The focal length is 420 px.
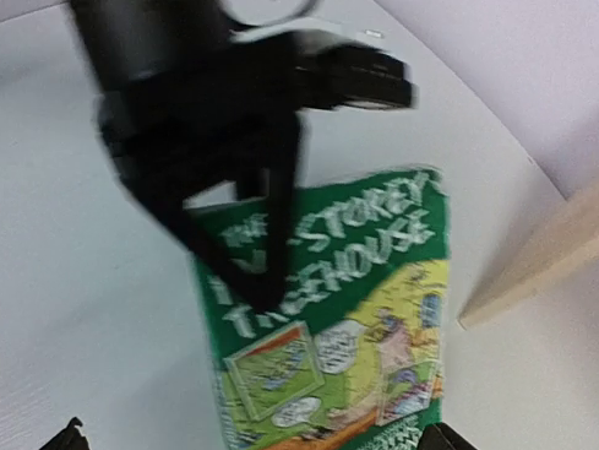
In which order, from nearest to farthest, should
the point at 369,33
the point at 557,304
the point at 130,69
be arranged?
the point at 130,69 → the point at 557,304 → the point at 369,33

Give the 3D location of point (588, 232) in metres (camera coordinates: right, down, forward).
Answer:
(0.205, 0.003, 0.251)

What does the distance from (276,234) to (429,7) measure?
23.41 inches

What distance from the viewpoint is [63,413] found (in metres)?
0.225

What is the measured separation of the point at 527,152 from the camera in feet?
1.874

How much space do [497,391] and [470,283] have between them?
107mm

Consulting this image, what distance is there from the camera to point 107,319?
267 millimetres

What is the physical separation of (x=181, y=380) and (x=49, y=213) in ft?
0.547

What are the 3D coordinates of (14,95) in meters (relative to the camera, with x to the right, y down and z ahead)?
(-0.277, -0.132, 0.335)

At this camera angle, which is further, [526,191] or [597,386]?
[526,191]

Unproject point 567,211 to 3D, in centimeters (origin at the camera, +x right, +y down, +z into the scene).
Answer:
(27.4, -1.6, 37.2)

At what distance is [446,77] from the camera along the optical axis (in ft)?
1.898

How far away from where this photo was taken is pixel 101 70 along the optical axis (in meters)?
0.127

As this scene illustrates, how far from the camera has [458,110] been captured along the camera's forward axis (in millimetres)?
540

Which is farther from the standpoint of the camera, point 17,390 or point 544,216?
point 544,216

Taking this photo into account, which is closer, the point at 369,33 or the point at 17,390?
the point at 17,390

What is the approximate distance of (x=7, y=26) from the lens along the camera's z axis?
1.243 feet

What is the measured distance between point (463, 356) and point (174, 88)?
1.085 feet

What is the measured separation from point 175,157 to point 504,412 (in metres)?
0.357

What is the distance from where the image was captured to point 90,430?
226 mm

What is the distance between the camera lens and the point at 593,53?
1.428ft

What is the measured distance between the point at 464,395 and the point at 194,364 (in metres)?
0.229

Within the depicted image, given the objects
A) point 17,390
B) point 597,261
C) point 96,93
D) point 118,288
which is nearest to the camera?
point 17,390
